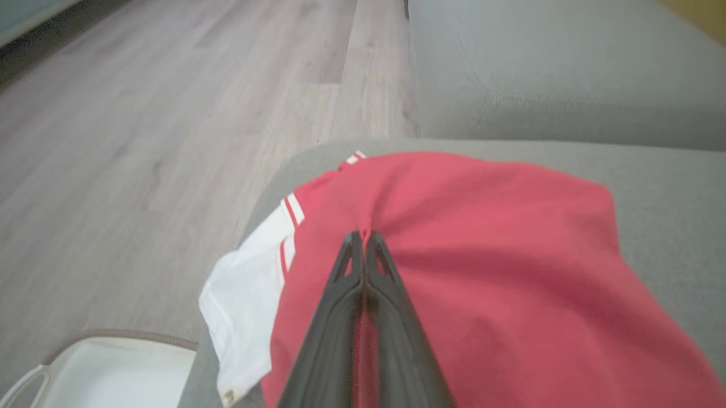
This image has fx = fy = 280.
The point at (116,32) lies at roughly 141.9 cm from the camera.
The point at (244,304) and the point at (116,32) are 204.9 cm apart.
As far as I can tell, the point at (239,33) is 132.1 cm from the camera.
Between the point at (653,151) and the point at (239,33), the distance is 160.9 cm.
From where the picture was taken, the point at (171,368) is about 41.1 cm away.
As far as I can tell, the point at (244,304) is 19.8 cm from the camera.
Looking through the camera, the point at (447,73) is about 50.3 cm away.
The point at (563,46) is at a depth of 42.7 cm.
